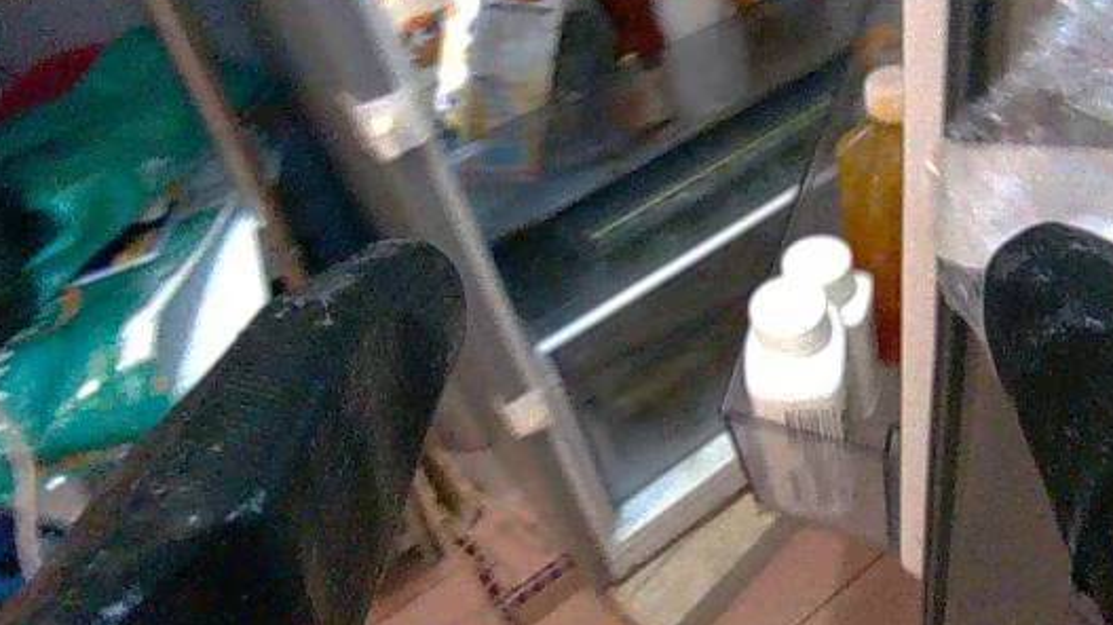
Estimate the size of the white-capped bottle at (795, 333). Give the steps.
Real span ~ 7.9 cm
Edges: (793, 428), (797, 282)
Span in the image = sqrt((797 - 793)**2 + (428 - 282)**2) = 146 px
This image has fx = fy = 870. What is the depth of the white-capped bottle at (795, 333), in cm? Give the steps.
Depth = focal length * real span / span in the image = 870 * 7.9 / 146 = 47.1 cm
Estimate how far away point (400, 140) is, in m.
0.506
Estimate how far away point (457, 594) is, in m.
0.945
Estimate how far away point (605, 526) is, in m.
0.813
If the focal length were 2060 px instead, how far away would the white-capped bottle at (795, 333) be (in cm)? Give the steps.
Depth = focal length * real span / span in the image = 2060 * 7.9 / 146 = 111.5 cm
